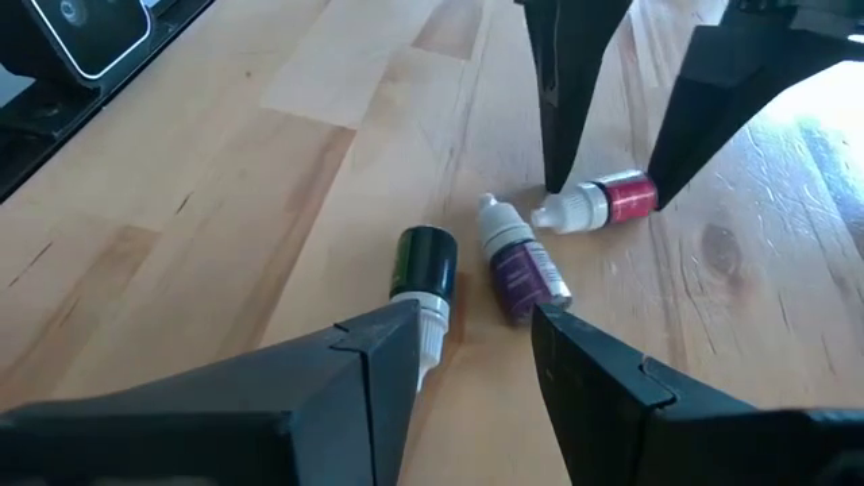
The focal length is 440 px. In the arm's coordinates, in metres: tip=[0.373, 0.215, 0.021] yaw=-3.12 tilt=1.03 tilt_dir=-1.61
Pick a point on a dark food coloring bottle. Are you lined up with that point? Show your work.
Dark food coloring bottle: at (527, 276)
Where the gripper would land, going straight down: (464, 366)
Error right in the image ≈ 0.019 m
Error up in the image ≈ 0.025 m
Image right, in the arm's axes = (cos(yaw), sin(yaw)) = (cos(-3.12), sin(-3.12)) = (-1.000, -0.022)
Image up, in the arm's axes = (-sin(yaw), cos(yaw)) = (0.022, -1.000)
Move = error right × image right + error up × image up = 0.019 × (-1.000, -0.022) + 0.025 × (0.022, -1.000) = (-0.018, -0.025) m
Goal = tip + move = (0.373, 0.215) + (-0.018, -0.025) = (0.355, 0.190) m
Distance to move = √((-0.018)² + (-0.025)²) = 0.031 m
Lined up (within 0.02 m)? 0.031 ≥ 0.02, so no
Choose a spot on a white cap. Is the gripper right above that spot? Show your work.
White cap: at (574, 209)
Where the gripper would land, going straight down: (464, 366)
Error right in the image ≈ 0.039 m
Error up in the image ≈ 0.054 m
Image right, in the arm's axes = (cos(yaw), sin(yaw)) = (cos(-3.12), sin(-3.12)) = (-1.000, -0.022)
Image up, in the arm's axes = (-sin(yaw), cos(yaw)) = (0.022, -1.000)
Move = error right × image right + error up × image up = 0.039 × (-1.000, -0.022) + 0.054 × (0.022, -1.000) = (-0.038, -0.055) m
Goal = tip + move = (0.373, 0.215) + (-0.038, -0.055) = (0.335, 0.160) m
Distance to move = √((-0.038)² + (-0.055)²) = 0.067 m
Lined up (within 0.02 m)? 0.067 ≥ 0.02, so no
